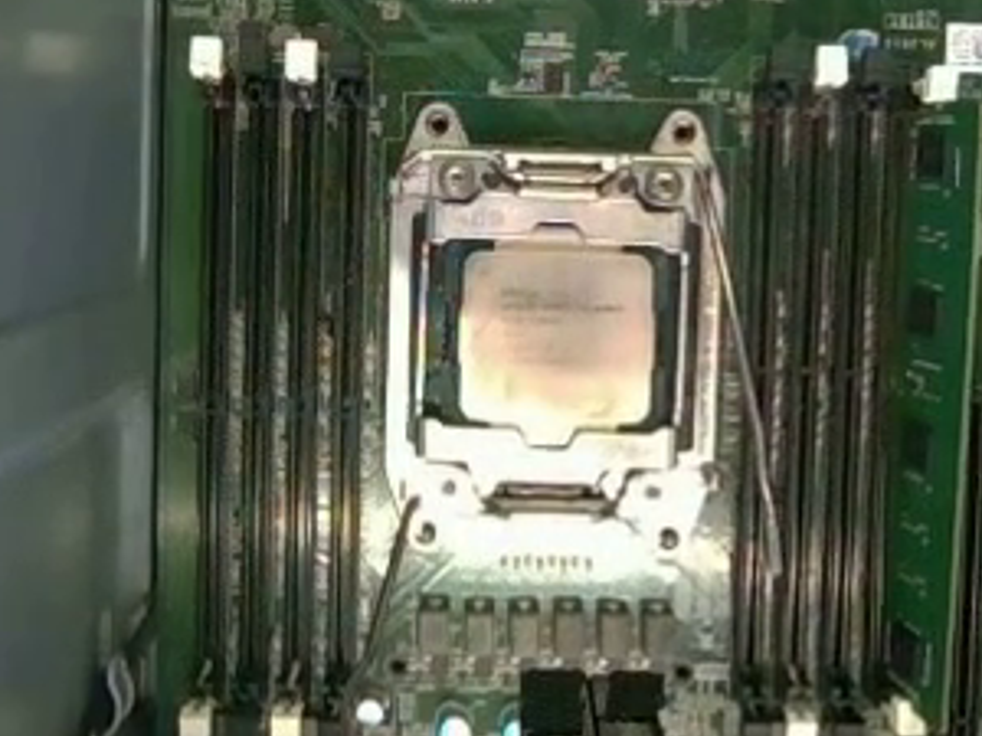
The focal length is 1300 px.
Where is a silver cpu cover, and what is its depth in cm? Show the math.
Pixel: (554, 276)
Edge pixels: (549, 515), (559, 152)
Apparent size = sqrt((559 - 549)**2 + (515 - 152)**2) = 363 px
Real size ~ 8.3 cm
Distance from the camera = focal length * real size / apparent size = 1300 * 8.3 / 363 = 29.7 cm
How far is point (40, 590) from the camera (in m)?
0.24
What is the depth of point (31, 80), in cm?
22.0
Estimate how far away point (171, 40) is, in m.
0.29
